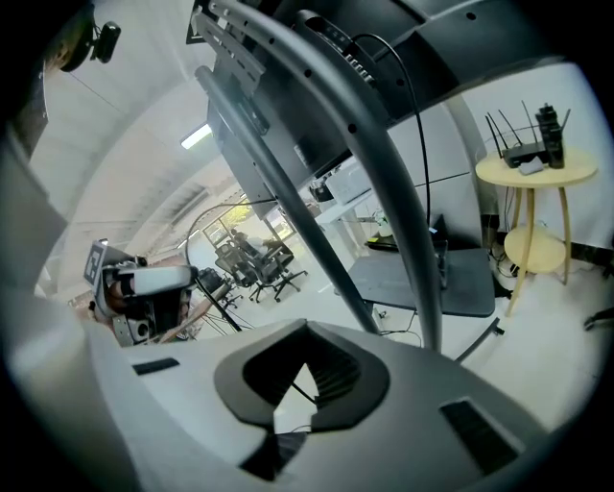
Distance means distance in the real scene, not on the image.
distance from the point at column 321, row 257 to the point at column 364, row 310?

22.3 centimeters

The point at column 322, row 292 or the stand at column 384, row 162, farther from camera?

The point at column 322, row 292

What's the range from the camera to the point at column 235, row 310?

272.5 centimeters

